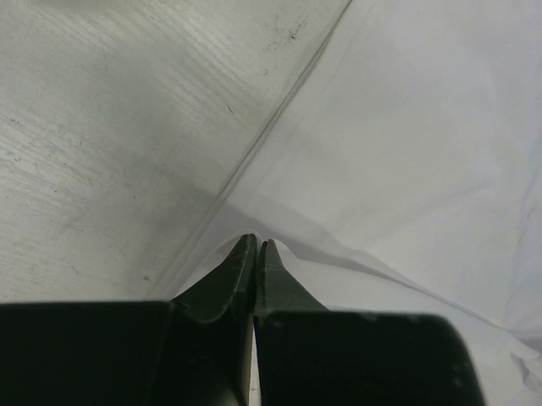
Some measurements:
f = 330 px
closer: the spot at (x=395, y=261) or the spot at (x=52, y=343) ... The spot at (x=52, y=343)
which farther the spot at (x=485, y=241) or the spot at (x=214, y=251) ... The spot at (x=485, y=241)
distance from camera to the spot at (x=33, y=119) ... 0.136 meters
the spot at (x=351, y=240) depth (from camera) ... 0.220 meters
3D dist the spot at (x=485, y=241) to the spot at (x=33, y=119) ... 0.315 meters
